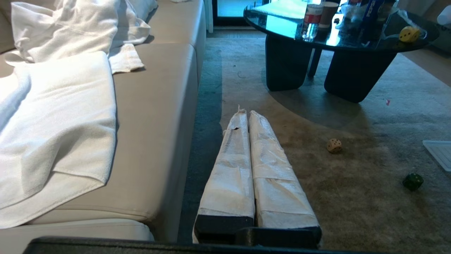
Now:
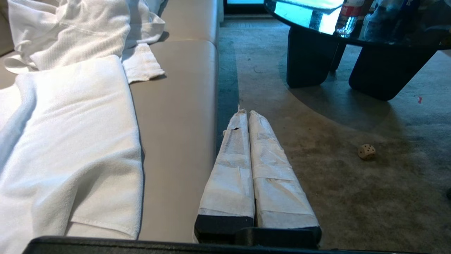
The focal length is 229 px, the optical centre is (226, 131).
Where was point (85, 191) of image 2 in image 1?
[66, 149]
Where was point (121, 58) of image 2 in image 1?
[108, 55]
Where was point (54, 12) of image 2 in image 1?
[51, 14]
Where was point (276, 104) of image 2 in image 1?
[255, 105]
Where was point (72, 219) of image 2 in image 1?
[54, 169]
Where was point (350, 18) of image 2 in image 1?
[310, 24]
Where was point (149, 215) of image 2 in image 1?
[117, 167]
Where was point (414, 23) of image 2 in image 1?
[372, 31]
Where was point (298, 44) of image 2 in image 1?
[274, 50]
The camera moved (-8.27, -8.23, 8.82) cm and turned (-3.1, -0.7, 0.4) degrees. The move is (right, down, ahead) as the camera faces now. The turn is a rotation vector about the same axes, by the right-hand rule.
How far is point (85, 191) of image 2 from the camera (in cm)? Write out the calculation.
Same point in image 1: (66, 149)
Lens distortion: small
Without the rotation = (66, 149) rotated by (3.1, 0.7, -0.4) degrees = (71, 138)
Shift in y = 138 - 191 = -53 px
Pixels from centre = 138 - 131 = 7 px
Depth = (focal length · move down - pixels from centre · move ahead) / shift = (229 · (-8.23) - 7 · 8.82) / (-53) = (-1884.67 - 61.74) / (-53) = -1946.41 / (-53) = 36.7 cm
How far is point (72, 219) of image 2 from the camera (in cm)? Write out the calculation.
Same point in image 1: (54, 169)
Lens distortion: small
Without the rotation = (54, 169) rotated by (3.1, 0.7, -0.4) degrees = (60, 157)
Shift in y = 157 - 219 = -62 px
Pixels from centre = 157 - 131 = 26 px
Depth = (focal length · move down - pixels from centre · move ahead) / shift = (229 · (-8.23) - 26 · 8.82) / (-62) = (-1884.67 - 229.32) / (-62) = -2113.99 / (-62) = 34.1 cm
